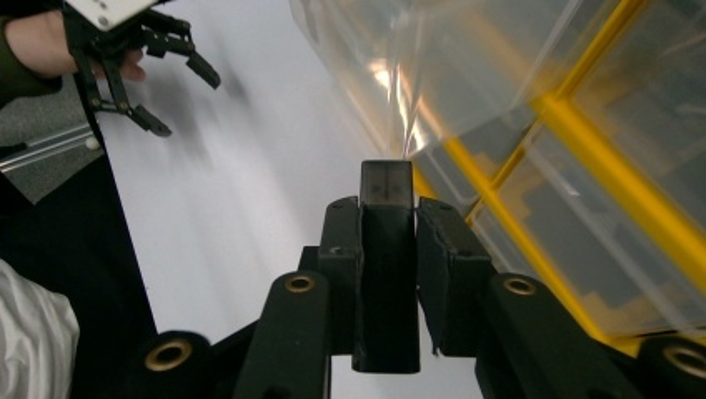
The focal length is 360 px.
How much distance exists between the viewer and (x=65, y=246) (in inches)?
16.79

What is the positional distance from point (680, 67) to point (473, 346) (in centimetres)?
13.9

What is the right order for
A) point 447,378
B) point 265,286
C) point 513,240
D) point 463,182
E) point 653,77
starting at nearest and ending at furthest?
point 653,77
point 513,240
point 463,182
point 447,378
point 265,286

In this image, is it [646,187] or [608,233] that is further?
[608,233]

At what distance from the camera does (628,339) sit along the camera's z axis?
203 mm

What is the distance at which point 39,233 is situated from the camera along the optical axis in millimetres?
432

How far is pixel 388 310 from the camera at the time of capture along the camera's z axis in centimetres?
8.6

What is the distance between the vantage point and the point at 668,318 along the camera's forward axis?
17.2 centimetres

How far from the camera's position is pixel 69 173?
3.915 feet

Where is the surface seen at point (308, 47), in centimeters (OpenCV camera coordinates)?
(-6.0, -21.0, 49.8)

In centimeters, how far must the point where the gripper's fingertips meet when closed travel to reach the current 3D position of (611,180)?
12.3

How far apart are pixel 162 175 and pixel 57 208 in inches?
6.61

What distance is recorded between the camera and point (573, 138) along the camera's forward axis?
0.574ft

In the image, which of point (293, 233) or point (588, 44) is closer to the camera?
point (588, 44)

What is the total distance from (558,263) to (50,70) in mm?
485

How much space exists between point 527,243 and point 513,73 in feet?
0.431

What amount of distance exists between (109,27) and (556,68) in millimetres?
337

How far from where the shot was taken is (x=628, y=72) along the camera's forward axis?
0.489 feet

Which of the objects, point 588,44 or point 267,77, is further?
point 267,77

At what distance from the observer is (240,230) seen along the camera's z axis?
0.383 meters

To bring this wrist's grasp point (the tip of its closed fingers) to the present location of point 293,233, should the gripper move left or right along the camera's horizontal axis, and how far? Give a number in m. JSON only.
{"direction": "left", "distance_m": 0.070}

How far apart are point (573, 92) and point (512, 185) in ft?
0.258

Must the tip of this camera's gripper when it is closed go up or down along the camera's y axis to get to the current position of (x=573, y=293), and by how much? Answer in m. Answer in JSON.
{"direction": "down", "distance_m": 0.053}

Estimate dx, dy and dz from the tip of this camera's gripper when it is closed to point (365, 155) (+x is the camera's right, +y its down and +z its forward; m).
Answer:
(0.006, -0.057, 0.307)

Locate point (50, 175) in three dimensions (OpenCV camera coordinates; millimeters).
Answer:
(-1002, -79, 1193)

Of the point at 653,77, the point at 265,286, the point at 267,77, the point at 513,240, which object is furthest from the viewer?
the point at 267,77

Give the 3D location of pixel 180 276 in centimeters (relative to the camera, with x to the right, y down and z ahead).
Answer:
(-17.2, 7.8, 36.2)
